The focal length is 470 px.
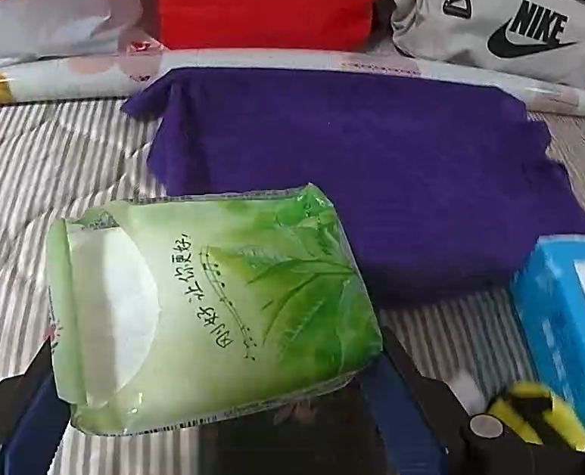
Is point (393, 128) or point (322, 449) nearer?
point (322, 449)

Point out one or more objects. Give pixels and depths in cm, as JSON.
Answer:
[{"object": "rolled mat", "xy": [49, 81], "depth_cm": 34.8}, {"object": "green tissue pack", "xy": [212, 315], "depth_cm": 8.8}, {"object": "purple cloth", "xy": [382, 156], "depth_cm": 38.6}, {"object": "grey Nike bag", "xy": [496, 5], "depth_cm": 43.3}]

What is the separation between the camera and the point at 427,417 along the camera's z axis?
8.3 cm

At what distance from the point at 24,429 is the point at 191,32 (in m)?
0.44

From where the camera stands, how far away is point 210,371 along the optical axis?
85 mm

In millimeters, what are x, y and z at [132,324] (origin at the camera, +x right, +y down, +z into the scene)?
(-31, 18, 88)

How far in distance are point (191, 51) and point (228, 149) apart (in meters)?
0.10

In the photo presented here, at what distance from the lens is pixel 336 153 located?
1.241ft

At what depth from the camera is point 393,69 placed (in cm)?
42.0

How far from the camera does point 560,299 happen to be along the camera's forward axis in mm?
261

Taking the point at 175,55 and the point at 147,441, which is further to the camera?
the point at 175,55

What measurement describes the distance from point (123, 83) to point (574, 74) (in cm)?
53.3

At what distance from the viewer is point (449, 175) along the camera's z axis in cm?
38.3

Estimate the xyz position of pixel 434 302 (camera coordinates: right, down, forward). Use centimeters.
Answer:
(9.9, 4.5, 30.8)

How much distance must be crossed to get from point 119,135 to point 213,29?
6.28 inches

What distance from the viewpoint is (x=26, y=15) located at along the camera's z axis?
0.31 metres

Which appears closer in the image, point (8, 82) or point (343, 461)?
point (343, 461)

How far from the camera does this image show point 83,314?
0.290 ft
